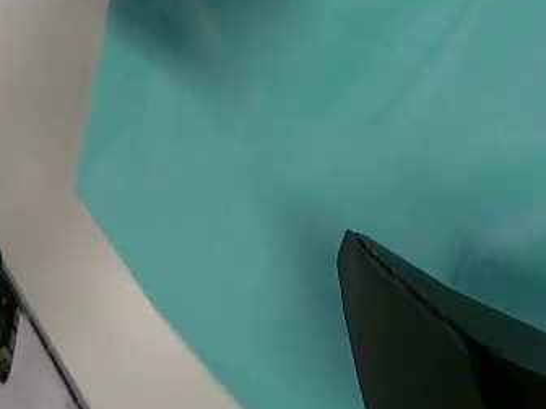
**Question:** How far is the fabric at pixel column 333, row 57 beyond where the jaws currently end, along the gripper axis?
A. 9.8cm B. 24.0cm C. 15.4cm D. 37.5cm
**Answer:** A

**Question:** left or right for the fabric at pixel column 333, row 57
A. right B. left
**Answer:** A

